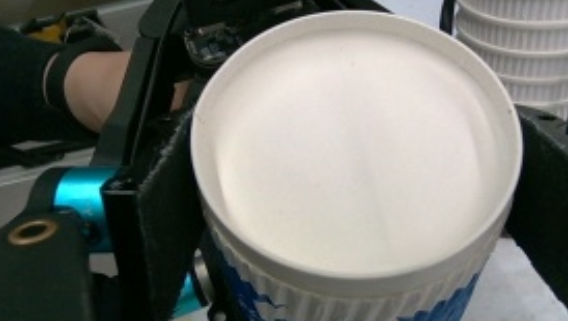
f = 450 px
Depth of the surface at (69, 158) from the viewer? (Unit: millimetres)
~1581 mm
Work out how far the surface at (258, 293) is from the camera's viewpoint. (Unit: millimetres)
~82 mm
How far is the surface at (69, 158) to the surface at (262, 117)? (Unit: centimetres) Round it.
~166 cm
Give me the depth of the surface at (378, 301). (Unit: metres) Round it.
~0.07 m
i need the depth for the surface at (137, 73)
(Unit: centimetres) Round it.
~15 cm
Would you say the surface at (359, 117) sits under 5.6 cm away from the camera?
nope
